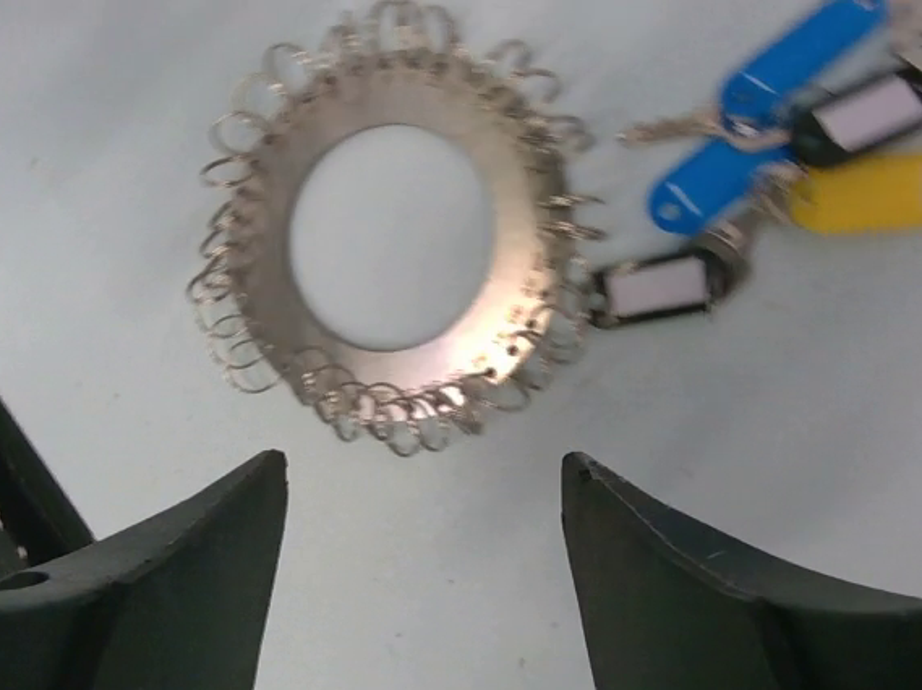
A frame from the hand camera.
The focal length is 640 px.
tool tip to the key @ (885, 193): 0.164 metres
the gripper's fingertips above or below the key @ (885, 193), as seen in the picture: below
